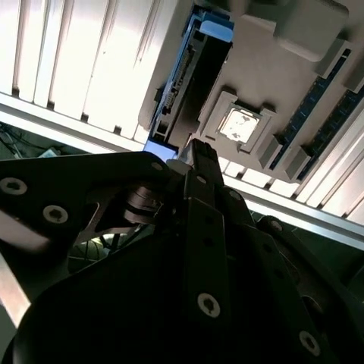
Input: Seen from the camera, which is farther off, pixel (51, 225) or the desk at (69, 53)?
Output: the desk at (69, 53)
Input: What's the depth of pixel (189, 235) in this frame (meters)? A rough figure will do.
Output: about 0.08 m
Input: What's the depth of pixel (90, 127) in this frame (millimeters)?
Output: about 349 mm
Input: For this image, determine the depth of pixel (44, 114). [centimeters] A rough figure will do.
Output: about 34 cm
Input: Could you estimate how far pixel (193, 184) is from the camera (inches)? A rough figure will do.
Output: about 5 in
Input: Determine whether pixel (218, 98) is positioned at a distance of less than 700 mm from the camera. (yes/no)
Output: yes
